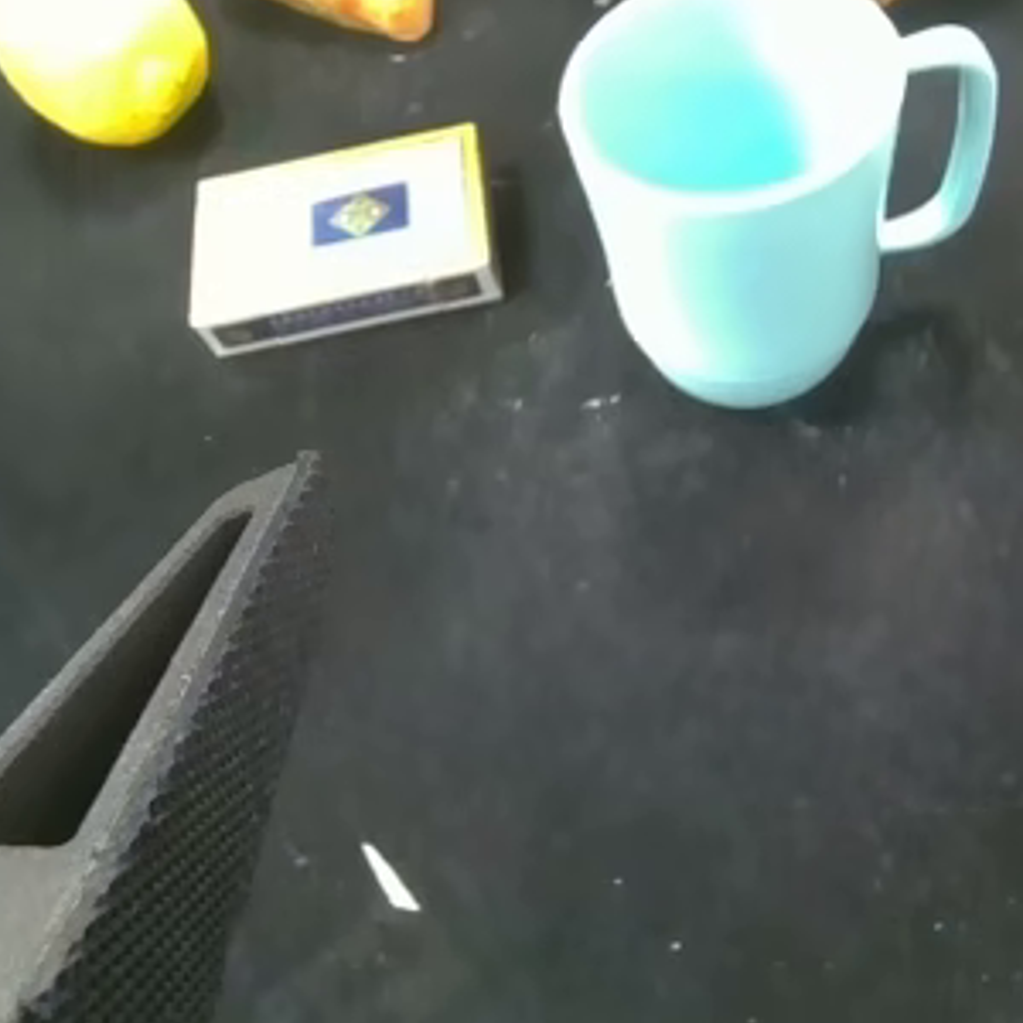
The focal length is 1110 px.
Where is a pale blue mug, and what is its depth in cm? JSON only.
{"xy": [734, 83], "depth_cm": 29.4}
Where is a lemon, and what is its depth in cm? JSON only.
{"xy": [97, 35], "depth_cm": 37.0}
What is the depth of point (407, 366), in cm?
35.2
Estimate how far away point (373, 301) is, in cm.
35.1
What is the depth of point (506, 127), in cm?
39.2
